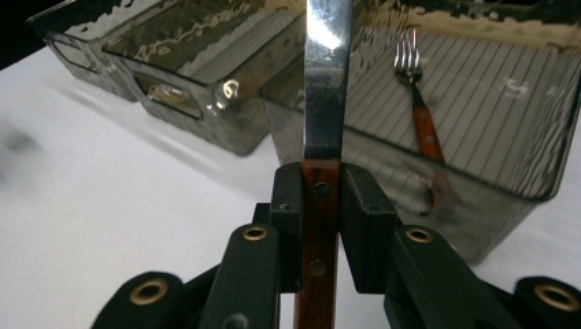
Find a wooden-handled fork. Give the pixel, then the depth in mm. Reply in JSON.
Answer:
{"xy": [417, 96], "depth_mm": 261}

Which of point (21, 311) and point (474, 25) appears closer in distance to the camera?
point (21, 311)

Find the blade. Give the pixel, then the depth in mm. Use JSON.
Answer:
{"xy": [326, 82], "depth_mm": 80}

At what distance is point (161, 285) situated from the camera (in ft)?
0.19

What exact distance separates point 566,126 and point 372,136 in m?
0.09

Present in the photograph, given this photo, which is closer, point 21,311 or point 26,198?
point 21,311

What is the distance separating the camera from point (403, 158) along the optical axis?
14.0 centimetres

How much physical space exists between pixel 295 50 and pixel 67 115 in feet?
0.94

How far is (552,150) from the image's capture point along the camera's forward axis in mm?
138

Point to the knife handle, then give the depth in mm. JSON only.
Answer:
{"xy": [318, 233], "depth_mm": 86}

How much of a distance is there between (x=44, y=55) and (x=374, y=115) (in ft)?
1.75

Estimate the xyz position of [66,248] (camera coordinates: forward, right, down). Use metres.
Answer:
(0.230, -0.174, 0.066)

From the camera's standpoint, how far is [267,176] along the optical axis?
24.1 cm

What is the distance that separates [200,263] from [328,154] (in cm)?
15.5

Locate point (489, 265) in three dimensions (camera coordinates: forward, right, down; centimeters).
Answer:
(17.0, 11.5, 5.8)

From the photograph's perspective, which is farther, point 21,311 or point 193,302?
point 21,311

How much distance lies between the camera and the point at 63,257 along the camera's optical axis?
226 millimetres

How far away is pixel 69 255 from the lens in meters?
0.23

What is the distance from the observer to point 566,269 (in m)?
0.16

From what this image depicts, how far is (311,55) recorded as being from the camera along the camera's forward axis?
0.08 meters
